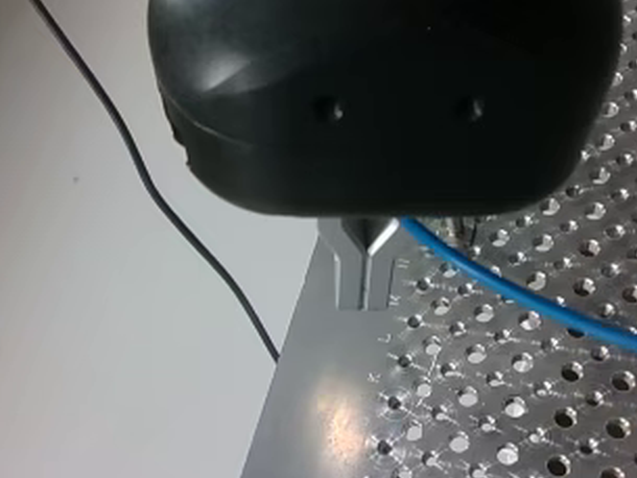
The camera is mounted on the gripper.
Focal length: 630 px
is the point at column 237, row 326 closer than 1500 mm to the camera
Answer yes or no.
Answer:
Yes.
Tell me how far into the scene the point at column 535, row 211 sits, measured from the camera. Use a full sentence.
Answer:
The distance from the camera to the point at column 535, row 211 is 311 mm.
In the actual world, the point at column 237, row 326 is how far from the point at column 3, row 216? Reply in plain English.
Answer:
Straight-line distance, the point at column 237, row 326 to the point at column 3, row 216: 666 mm.
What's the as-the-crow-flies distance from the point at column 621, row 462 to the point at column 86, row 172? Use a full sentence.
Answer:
The Euclidean distance from the point at column 621, row 462 to the point at column 86, row 172 measures 1337 mm.
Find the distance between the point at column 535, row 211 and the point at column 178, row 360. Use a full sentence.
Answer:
Going straight from the point at column 535, row 211 to the point at column 178, row 360 covers 902 mm.
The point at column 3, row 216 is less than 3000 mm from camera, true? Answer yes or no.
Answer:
Yes.
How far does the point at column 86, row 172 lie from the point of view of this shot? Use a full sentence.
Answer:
The point at column 86, row 172 has a depth from the camera of 1404 mm.
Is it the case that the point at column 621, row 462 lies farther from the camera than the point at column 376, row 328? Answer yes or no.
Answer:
No.
